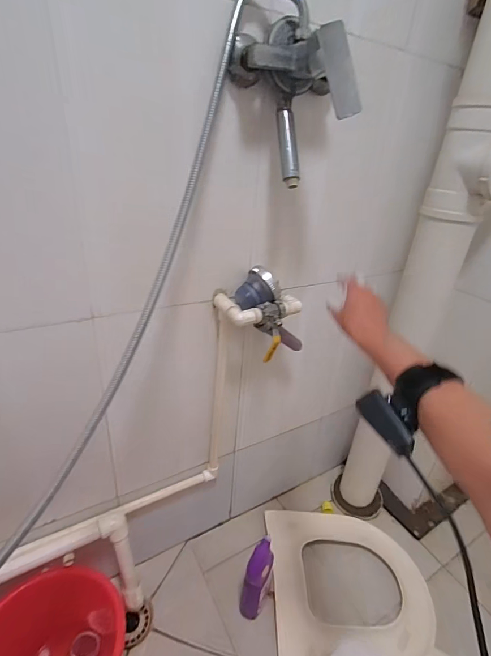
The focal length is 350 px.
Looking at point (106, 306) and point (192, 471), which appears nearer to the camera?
point (106, 306)

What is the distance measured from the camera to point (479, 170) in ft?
2.018

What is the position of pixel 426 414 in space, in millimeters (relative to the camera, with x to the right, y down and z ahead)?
(178, 85, 344)

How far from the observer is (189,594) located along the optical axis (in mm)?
876

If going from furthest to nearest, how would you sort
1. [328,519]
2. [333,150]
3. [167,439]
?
1. [328,519]
2. [167,439]
3. [333,150]

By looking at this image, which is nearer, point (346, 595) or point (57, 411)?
point (57, 411)

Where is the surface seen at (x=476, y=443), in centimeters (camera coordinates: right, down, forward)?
(19.6, 9.8, 29.7)

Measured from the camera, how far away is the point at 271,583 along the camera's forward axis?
88.4 cm

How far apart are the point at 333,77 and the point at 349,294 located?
11.31 inches

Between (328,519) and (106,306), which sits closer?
(106,306)

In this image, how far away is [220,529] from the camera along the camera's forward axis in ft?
3.386

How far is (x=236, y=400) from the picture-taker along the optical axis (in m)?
0.845

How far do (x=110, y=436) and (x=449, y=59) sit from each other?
3.337 ft

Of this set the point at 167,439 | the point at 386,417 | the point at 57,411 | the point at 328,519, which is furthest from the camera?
the point at 328,519

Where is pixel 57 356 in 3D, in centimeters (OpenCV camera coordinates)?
(-31.4, 4.8, 58.7)

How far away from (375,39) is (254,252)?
428 millimetres

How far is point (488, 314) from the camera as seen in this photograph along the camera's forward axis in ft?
3.305

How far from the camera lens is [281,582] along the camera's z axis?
85.9cm

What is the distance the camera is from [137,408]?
0.732 m

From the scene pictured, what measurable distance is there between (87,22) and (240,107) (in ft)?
0.734

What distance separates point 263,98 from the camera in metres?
0.557

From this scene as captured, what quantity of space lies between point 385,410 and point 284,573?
72.7cm

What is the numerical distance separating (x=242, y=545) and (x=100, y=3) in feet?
3.807
